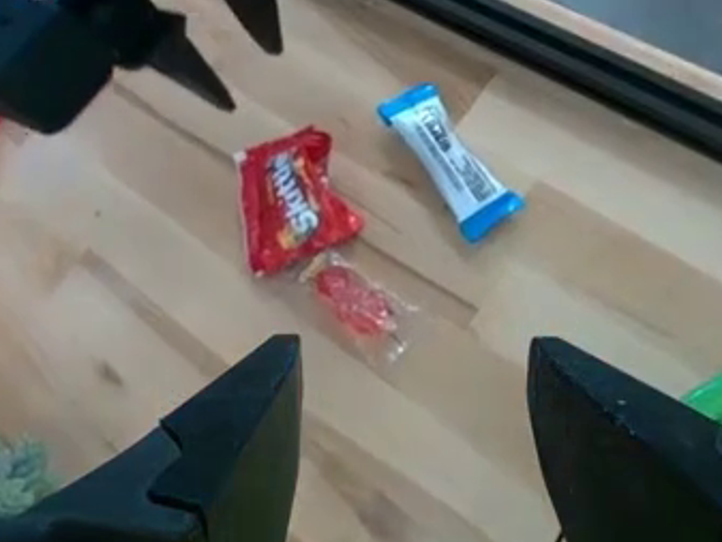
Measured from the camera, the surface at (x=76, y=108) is twenty-four centimetres away.
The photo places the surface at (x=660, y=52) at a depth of thirty-six centimetres.
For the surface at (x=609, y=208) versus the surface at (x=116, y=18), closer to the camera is the surface at (x=116, y=18).
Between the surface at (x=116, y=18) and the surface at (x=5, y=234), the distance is twenty-five centimetres.
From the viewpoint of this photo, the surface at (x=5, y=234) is forty-five centimetres away.
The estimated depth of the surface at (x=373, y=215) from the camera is thirty-eight centimetres.
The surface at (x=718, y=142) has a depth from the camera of thirty-three centimetres.
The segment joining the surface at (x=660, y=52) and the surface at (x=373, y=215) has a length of seventeen centimetres.
